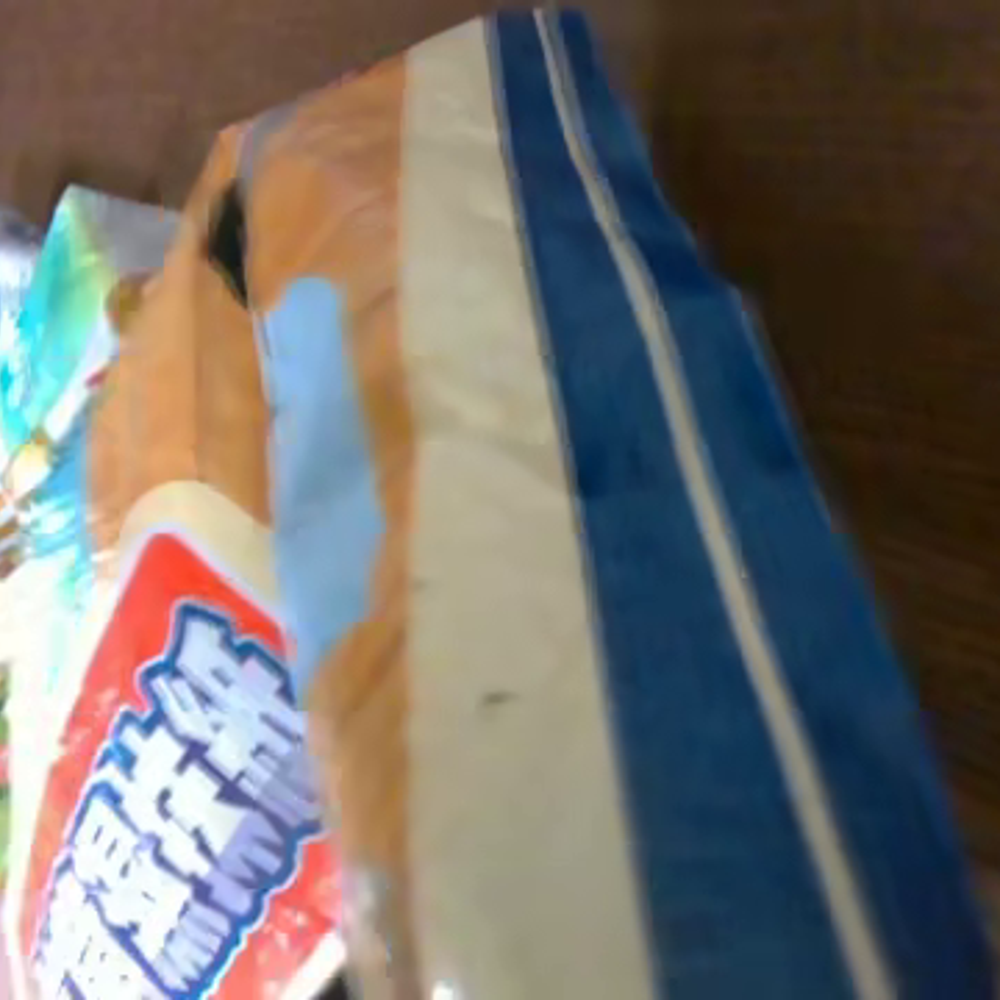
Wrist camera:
whats the distance gripper tips -> the bag at 506,556
Answer in mm. -> 44 mm
